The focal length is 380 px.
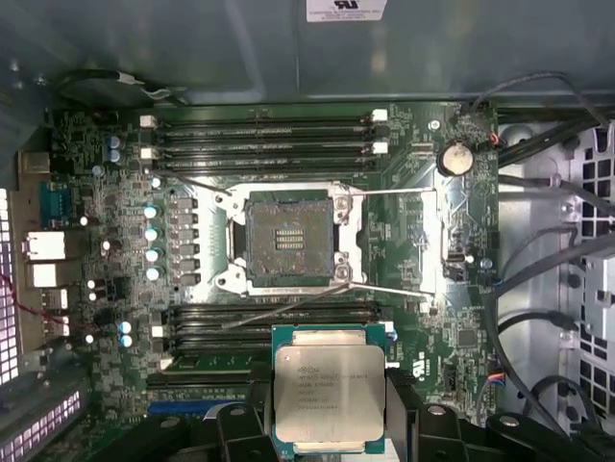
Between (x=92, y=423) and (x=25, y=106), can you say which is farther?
(x=92, y=423)

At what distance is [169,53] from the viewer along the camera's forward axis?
0.613 feet

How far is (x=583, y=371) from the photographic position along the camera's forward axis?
27.1cm

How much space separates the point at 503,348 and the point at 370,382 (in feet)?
0.533

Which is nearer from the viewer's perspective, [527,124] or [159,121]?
[159,121]

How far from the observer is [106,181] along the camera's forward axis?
0.261 meters

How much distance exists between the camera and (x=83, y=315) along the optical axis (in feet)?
0.861

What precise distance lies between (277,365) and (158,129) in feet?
0.590

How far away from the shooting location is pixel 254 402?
11.8cm

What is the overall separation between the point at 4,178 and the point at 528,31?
11.30 inches

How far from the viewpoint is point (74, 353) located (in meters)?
0.263

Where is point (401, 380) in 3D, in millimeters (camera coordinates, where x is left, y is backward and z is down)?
(-33, -135, 52)

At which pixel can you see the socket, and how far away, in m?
(291, 238), 0.259 m

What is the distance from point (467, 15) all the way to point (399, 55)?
0.042 m

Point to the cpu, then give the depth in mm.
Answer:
(329, 398), 143 mm

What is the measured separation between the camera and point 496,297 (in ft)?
0.799

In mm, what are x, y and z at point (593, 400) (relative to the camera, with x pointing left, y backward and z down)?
(-199, -262, 115)

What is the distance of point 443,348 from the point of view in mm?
267
